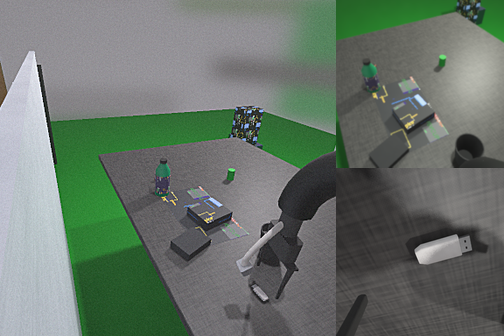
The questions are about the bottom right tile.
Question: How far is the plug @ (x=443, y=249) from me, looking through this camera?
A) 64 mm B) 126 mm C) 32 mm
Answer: B

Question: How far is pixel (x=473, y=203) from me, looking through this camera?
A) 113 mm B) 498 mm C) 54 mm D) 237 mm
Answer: A

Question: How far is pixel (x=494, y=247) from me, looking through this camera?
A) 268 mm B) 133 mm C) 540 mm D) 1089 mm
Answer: B

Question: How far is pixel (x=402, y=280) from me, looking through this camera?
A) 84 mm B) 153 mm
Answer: B

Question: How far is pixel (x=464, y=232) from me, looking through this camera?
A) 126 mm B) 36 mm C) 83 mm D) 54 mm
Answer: A

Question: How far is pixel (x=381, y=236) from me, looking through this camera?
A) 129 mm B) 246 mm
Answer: A

